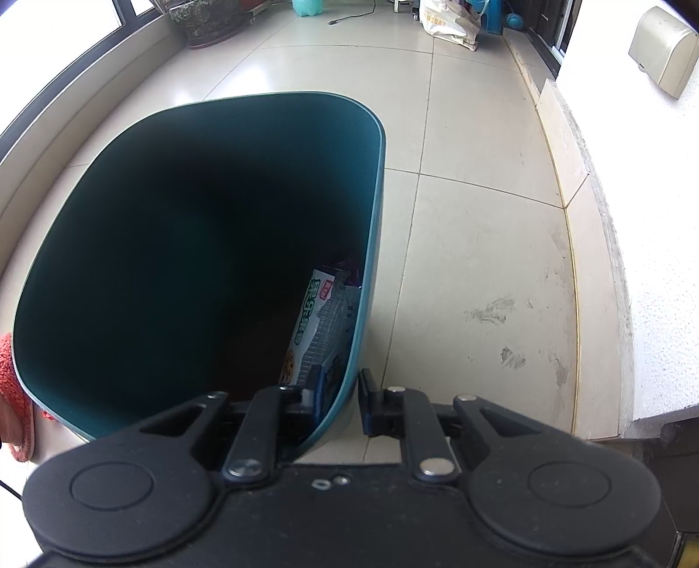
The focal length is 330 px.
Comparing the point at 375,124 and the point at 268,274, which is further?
the point at 268,274

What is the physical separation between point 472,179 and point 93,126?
3.848 feet

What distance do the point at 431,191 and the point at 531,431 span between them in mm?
490

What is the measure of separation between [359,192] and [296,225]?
3.38 inches

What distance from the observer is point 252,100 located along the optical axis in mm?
171

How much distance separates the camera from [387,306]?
423 millimetres

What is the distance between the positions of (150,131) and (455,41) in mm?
1069

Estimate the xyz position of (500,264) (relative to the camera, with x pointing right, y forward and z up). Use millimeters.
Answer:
(228, 438, 53)

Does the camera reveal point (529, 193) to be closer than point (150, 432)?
No

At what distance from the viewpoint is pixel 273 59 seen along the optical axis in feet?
2.529

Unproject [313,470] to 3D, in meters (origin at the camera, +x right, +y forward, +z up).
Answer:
(-0.006, 0.058, -0.034)

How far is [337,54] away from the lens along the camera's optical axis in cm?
75.3

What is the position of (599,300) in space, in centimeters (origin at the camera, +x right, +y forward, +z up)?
(34.2, 34.1, 0.1)

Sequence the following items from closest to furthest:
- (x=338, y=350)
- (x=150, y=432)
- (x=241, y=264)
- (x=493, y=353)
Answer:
1. (x=150, y=432)
2. (x=338, y=350)
3. (x=241, y=264)
4. (x=493, y=353)

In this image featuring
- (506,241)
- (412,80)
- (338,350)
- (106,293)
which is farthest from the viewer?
(412,80)

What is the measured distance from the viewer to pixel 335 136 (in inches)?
7.21

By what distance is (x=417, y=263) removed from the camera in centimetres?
44.7

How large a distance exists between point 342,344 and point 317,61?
2.757 feet

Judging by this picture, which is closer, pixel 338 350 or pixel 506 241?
pixel 338 350

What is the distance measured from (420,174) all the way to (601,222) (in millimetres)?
310

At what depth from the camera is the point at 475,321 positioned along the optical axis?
0.407m

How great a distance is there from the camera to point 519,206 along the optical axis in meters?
0.481

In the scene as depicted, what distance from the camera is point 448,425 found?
0.084 meters
